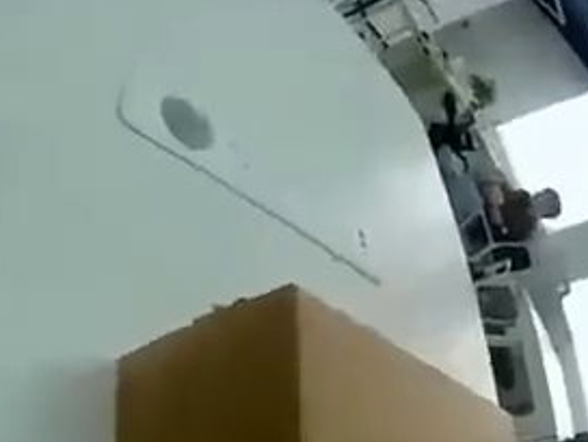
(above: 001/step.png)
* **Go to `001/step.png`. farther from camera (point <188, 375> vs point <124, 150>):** Point <124, 150>
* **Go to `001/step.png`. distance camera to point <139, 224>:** 22 cm
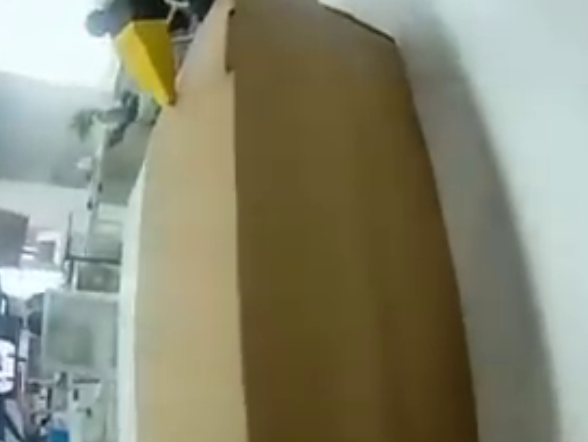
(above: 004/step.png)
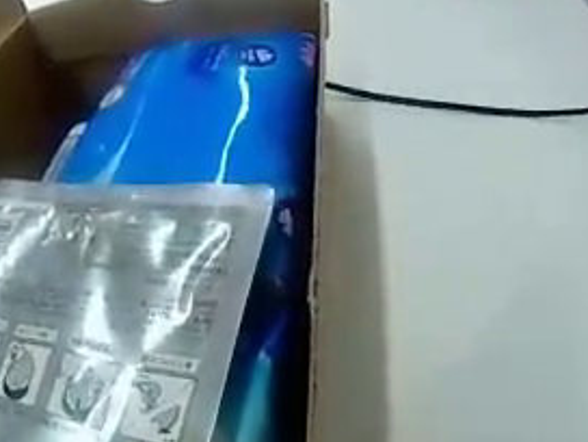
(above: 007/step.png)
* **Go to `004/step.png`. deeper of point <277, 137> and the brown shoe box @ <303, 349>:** Point <277, 137>
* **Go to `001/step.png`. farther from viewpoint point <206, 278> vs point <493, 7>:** Point <493, 7>
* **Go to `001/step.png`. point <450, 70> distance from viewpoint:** 379 cm
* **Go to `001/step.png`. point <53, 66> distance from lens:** 21 cm
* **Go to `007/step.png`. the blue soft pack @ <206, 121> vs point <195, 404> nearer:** Point <195, 404>
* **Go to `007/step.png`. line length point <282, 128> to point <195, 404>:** 10 cm
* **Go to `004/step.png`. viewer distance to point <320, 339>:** 12 cm
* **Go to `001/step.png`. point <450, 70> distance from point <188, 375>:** 417 cm
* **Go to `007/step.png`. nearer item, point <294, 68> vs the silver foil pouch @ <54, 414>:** The silver foil pouch @ <54, 414>
